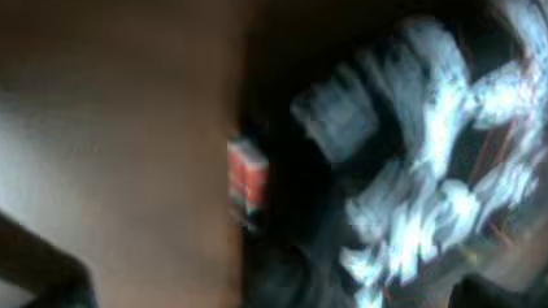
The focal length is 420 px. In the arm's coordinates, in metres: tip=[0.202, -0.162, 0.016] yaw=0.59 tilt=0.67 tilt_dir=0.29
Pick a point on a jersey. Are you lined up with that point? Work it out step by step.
Jersey: pixel (436, 173)
Spot straight below the gripper: (203, 221)
Error right in the image ≈ 0.049 m
Error up in the image ≈ 0.017 m
Image right, in the arm's axes = (cos(yaw), sin(yaw)) = (cos(0.59), sin(0.59)) = (0.831, 0.556)
Image up, in the arm's axes = (-sin(yaw), cos(yaw)) = (-0.556, 0.831)
Move = error right × image right + error up × image up = 0.049 × (0.831, 0.556) + 0.017 × (-0.556, 0.831) = (0.031, 0.041) m
New position = tip + move = (0.202, -0.162) + (0.031, 0.041) = (0.233, -0.121) m
Distance to move = √(0.031² + 0.041²) = 0.051 m
Lined up (within 0.02 m)? 0.051 ≥ 0.02, so no
